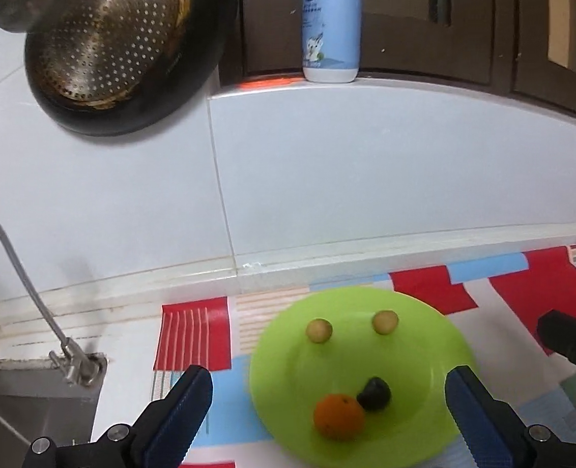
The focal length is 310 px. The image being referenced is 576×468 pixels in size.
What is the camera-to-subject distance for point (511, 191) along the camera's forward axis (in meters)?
0.357

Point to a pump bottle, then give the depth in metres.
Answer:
(332, 19), 0.250 metres

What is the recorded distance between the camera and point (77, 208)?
0.306 metres

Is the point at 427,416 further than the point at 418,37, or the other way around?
the point at 418,37

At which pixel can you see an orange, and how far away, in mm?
(338, 416), 204 mm

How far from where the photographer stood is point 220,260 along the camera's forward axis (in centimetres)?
36.7

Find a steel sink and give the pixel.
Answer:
(1, 420)

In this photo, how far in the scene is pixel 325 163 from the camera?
32.2 centimetres

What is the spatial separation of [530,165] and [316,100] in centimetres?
31.4

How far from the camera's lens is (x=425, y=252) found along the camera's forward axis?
377 mm

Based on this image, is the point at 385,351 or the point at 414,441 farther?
the point at 385,351

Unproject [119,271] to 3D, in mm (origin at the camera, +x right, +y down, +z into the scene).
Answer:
(-216, 39, 355)

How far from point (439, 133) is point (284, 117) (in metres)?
0.174

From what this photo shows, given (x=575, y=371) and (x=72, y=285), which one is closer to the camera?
(x=575, y=371)

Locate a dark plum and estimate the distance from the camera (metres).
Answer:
(374, 393), 0.226 metres

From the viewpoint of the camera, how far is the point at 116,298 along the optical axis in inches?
14.07

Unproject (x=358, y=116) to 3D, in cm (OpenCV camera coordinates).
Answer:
(6.8, -12.3, 29.9)

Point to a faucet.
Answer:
(19, 270)

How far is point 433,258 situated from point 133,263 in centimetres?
38.4

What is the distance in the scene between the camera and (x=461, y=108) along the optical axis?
29.7 cm

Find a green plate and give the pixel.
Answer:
(408, 370)

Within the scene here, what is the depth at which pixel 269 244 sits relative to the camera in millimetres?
366

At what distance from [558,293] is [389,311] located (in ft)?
0.963
